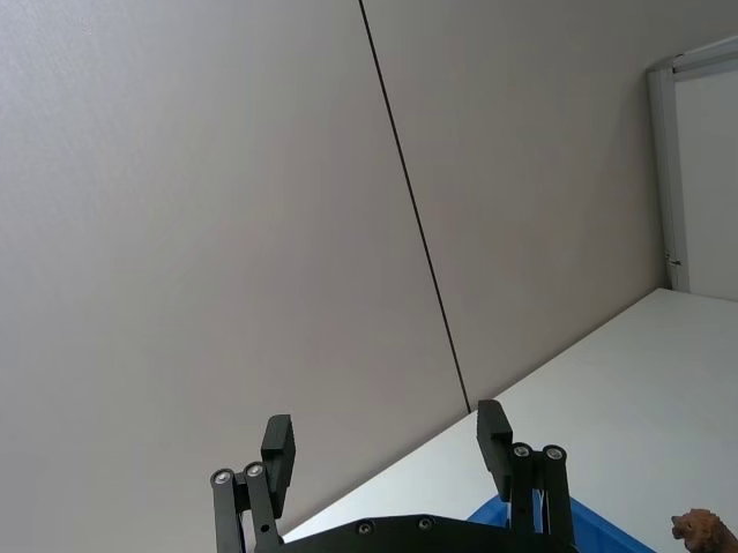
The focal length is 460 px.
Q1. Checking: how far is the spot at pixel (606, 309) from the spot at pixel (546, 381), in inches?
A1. 7.5in.

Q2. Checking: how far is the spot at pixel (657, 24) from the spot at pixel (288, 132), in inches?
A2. 23.5in.

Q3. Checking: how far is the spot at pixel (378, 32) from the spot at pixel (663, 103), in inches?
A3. 18.3in.

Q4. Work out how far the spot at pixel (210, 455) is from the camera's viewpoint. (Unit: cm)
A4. 46.3cm.

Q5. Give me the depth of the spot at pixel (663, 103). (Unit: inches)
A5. 25.9in.

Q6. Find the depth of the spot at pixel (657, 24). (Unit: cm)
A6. 66.0cm.

